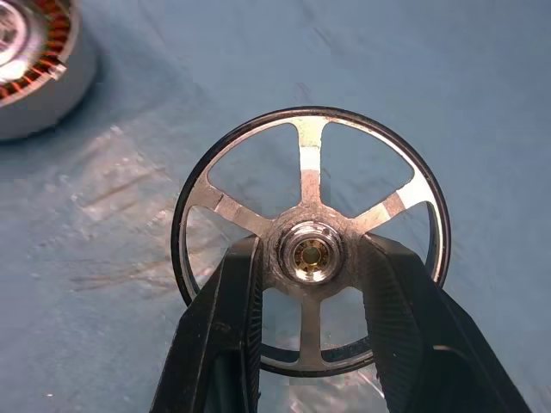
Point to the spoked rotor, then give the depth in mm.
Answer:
(310, 242), 98 mm

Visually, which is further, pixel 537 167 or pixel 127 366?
pixel 537 167

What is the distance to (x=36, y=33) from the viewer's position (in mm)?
167

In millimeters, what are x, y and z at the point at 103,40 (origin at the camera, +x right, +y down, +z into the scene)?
(-102, -100, 204)

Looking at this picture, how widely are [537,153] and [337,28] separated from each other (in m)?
0.158

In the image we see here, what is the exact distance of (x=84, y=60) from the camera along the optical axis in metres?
0.177

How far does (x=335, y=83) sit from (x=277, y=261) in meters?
0.159

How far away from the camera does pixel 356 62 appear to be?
0.227 metres

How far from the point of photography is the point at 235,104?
20.5 cm

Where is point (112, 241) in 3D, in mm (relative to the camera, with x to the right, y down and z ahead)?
(-82, 18, 173)

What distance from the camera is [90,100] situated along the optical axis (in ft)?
0.629

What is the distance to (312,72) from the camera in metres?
0.220

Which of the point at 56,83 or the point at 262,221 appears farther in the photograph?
the point at 56,83

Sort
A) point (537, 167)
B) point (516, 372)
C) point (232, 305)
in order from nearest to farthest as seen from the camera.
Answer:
point (232, 305)
point (516, 372)
point (537, 167)

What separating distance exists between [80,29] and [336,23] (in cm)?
16.0

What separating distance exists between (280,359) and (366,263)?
4.0 cm

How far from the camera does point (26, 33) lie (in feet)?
0.544

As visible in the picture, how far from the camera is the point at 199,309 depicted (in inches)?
2.71
